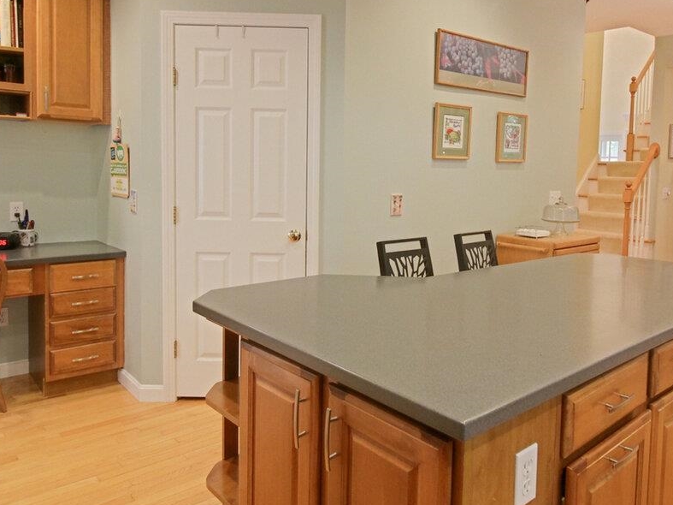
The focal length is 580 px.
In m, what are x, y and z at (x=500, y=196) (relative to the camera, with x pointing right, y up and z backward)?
(1.19, 0.41, -4.06)

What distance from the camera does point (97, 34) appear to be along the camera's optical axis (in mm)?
3530

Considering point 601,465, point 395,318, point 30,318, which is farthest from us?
point 30,318

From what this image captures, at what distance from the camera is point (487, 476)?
1.05 metres

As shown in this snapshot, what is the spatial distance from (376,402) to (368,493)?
0.61 feet

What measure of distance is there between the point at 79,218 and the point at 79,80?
0.90 meters

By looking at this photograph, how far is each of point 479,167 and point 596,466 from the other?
2844 millimetres

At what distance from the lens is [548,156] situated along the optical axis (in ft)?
14.5

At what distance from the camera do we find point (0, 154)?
3608mm

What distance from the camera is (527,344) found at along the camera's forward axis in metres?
1.35

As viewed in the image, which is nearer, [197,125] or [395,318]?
[395,318]

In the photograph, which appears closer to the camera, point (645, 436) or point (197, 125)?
point (645, 436)

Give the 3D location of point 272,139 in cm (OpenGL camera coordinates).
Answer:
(-35, 63, -323)

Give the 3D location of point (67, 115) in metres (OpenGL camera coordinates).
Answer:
(-1.57, 0.81, -3.49)

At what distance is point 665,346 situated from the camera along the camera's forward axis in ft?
4.97

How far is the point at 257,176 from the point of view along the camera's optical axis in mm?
3272

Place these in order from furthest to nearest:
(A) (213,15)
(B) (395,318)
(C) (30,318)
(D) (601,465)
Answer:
(C) (30,318) → (A) (213,15) → (B) (395,318) → (D) (601,465)

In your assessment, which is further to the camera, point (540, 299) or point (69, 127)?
point (69, 127)

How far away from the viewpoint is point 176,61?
10.4 ft

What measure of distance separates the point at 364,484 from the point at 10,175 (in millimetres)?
3322

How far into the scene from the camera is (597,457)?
1275 millimetres

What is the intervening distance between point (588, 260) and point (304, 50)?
1858mm

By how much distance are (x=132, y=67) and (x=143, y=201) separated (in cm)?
76
